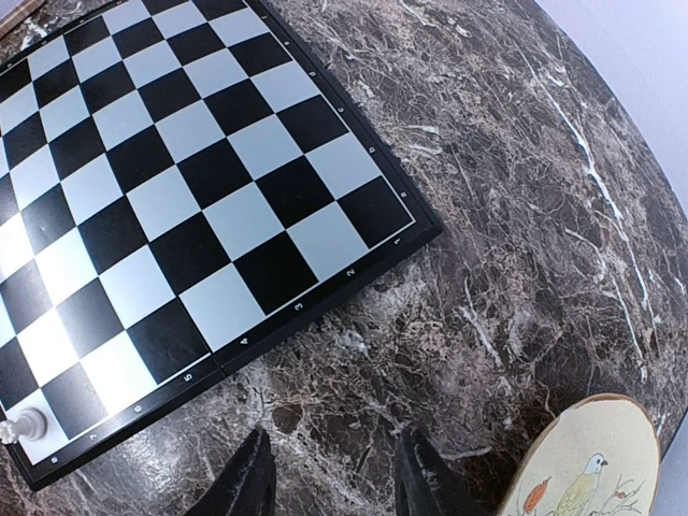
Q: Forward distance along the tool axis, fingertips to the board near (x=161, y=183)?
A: Approximately 0.115 meters.
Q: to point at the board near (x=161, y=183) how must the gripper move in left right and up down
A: 0.092 meters left and 0.046 meters up should do it.
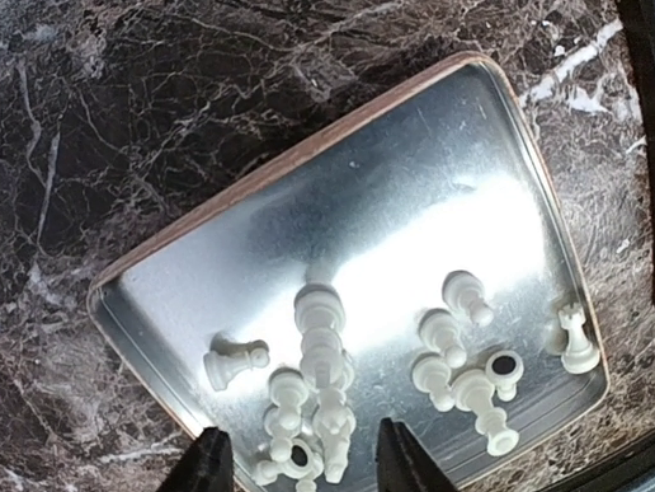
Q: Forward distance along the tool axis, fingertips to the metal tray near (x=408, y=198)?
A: Approximately 0.075 meters.
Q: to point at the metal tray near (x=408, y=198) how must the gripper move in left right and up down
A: 0.036 meters right and 0.031 meters up should do it.
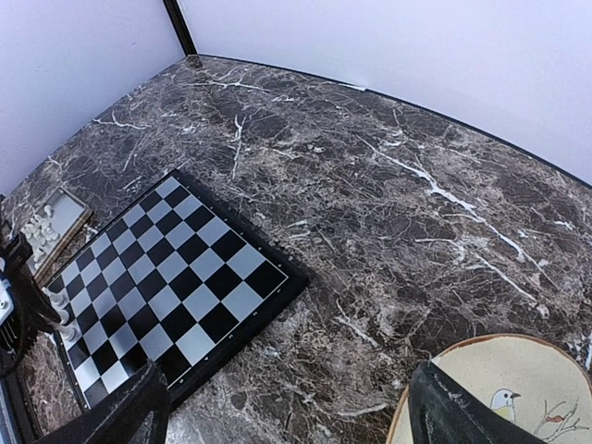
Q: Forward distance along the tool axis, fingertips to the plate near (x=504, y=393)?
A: Approximately 0.054 meters.
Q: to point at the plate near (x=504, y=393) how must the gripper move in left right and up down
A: 0.181 meters right and 0.126 meters down should do it.
